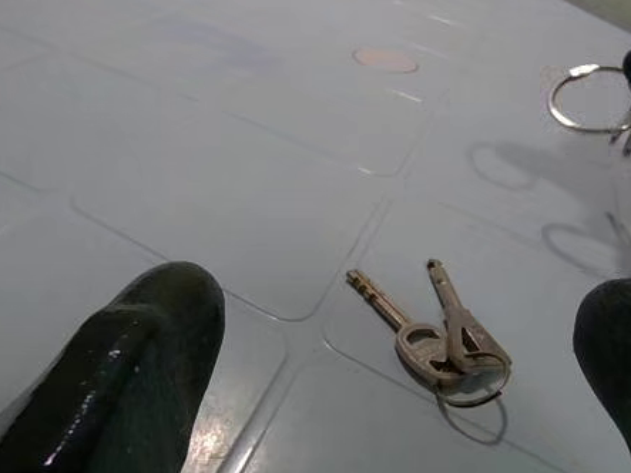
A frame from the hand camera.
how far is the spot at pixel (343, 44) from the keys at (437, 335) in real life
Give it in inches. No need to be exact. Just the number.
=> 12
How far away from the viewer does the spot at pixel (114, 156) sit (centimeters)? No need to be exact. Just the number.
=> 26
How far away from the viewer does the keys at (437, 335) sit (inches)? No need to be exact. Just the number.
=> 7
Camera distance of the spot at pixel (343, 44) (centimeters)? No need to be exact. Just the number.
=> 44
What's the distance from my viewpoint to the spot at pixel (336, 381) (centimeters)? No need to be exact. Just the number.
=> 17
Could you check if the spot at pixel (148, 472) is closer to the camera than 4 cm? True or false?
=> False.
